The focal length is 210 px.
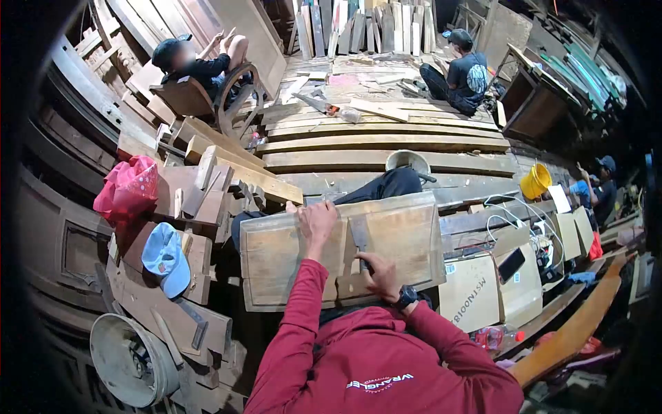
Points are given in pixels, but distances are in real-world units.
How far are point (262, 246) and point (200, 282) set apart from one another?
24.0cm

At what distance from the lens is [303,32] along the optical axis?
7.456ft

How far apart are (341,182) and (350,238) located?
0.992m

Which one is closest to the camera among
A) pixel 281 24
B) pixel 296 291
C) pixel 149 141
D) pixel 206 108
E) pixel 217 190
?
pixel 296 291

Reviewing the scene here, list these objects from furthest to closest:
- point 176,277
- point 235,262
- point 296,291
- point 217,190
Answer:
point 235,262 > point 217,190 > point 176,277 > point 296,291

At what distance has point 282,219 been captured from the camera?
594mm

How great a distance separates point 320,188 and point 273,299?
1.071 meters

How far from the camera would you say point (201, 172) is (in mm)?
668

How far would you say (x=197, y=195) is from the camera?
0.630m

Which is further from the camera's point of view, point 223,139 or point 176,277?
point 223,139

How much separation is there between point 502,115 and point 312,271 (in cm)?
262.8

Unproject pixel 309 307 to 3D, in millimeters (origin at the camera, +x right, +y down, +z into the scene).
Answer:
(-65, 229, 421)

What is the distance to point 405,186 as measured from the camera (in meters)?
0.637

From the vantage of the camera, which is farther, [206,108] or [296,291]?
[206,108]

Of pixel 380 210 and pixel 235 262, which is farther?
pixel 235 262

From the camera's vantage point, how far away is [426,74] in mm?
1694

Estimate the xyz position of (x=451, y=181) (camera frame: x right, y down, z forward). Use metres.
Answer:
(0.910, -0.172, 1.517)

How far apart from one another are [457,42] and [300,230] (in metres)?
2.014

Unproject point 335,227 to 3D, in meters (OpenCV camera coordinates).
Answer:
(-0.009, 0.062, 0.554)

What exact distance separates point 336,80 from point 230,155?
1657 millimetres

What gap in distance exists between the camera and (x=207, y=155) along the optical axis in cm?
69.2

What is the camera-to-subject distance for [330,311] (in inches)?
19.51

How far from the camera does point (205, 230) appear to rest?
2.225 feet
